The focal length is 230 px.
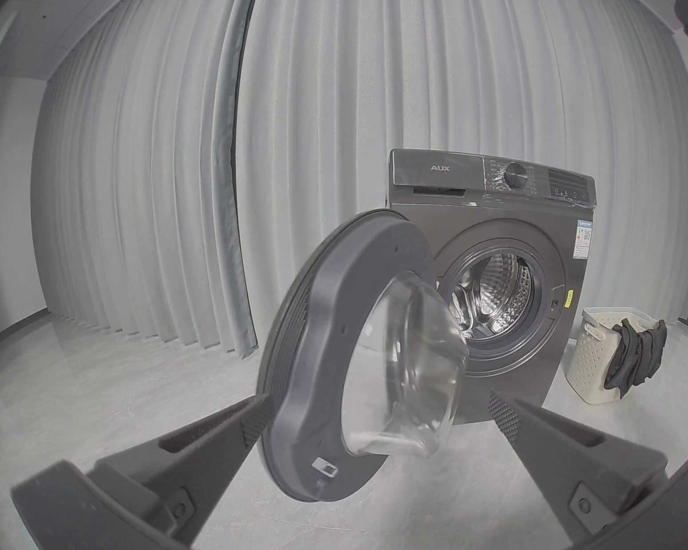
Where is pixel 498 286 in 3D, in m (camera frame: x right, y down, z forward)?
(0.532, 0.040, 0.690)

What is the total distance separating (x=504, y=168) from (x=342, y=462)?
2.095 ft

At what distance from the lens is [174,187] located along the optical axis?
0.980 m

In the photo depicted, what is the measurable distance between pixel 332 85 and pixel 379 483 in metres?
1.372

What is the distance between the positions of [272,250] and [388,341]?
915 millimetres

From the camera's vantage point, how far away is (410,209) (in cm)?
49.4

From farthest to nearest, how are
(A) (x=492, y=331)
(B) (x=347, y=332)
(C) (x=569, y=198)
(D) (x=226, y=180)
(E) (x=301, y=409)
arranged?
(D) (x=226, y=180) > (A) (x=492, y=331) > (C) (x=569, y=198) > (B) (x=347, y=332) > (E) (x=301, y=409)

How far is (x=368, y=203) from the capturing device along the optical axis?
958 millimetres

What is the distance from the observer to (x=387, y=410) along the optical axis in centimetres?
23.0

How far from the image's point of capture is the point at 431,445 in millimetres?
217

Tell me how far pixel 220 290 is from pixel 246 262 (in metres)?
0.233

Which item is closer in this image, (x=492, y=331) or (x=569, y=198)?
(x=569, y=198)

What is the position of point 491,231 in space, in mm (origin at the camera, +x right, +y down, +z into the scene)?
(349, -108, 477)

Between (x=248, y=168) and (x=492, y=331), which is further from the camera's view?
(x=248, y=168)

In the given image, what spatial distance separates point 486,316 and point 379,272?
652mm

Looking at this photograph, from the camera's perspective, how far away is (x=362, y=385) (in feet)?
0.760

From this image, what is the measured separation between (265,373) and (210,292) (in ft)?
3.859

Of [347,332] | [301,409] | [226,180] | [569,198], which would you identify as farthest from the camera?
[226,180]

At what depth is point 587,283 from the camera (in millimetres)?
840

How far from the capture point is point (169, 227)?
3.519 ft

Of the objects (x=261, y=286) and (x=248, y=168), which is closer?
(x=248, y=168)

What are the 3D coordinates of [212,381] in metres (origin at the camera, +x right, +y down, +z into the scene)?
(-0.629, 0.490, 0.963)

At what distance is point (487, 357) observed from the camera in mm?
557
